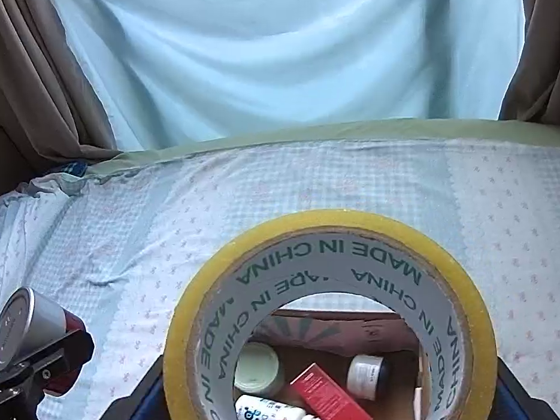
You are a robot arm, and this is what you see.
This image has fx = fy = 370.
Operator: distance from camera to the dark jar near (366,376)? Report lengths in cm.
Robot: around 40 centimetres
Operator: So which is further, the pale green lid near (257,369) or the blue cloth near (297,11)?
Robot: the blue cloth
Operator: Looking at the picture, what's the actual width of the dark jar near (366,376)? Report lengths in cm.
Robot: around 5 centimetres
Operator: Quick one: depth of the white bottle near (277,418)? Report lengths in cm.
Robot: around 39 centimetres
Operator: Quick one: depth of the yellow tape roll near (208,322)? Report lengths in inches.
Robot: around 4 inches
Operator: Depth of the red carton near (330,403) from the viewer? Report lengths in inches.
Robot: around 16 inches
